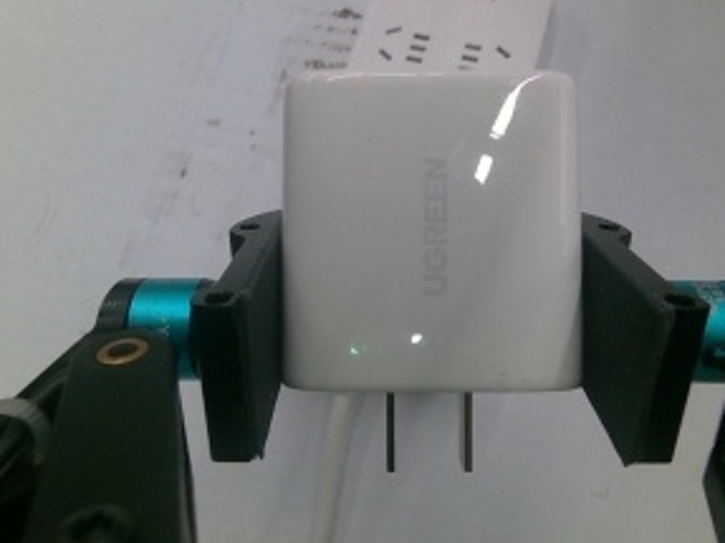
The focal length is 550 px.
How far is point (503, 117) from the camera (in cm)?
9.4
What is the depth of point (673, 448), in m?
0.080
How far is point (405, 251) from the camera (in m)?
0.093
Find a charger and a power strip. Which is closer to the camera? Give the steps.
Charger: pixel (428, 231), depth ~ 9.3 cm
Power strip: pixel (458, 8), depth ~ 26.5 cm
Comparison: 9.3 < 26.5
Answer: charger
